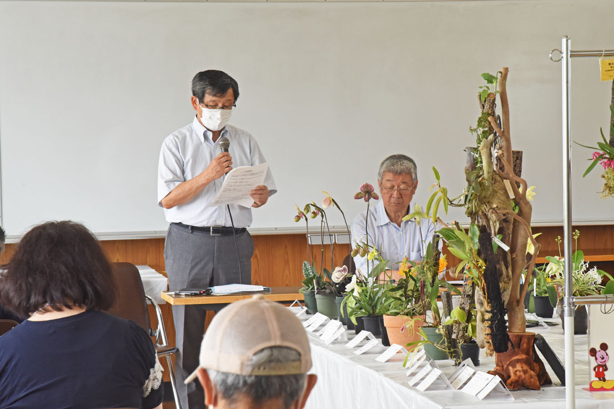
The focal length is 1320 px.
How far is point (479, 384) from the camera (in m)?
3.573
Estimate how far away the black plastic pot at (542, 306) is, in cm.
488.7
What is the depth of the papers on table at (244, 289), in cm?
544.1
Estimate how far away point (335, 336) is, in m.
4.682
